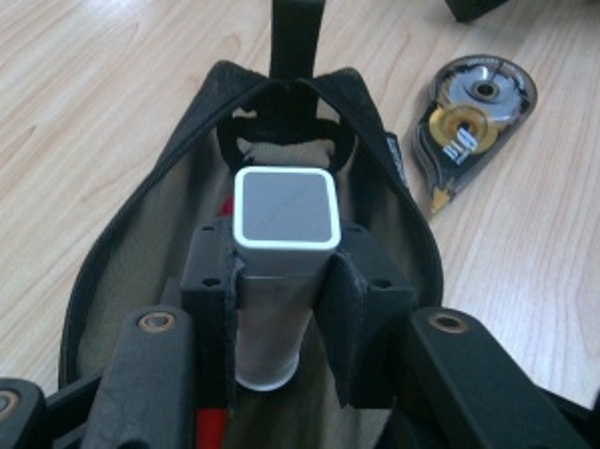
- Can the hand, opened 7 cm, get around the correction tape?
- yes
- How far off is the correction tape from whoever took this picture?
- ~21.4 cm
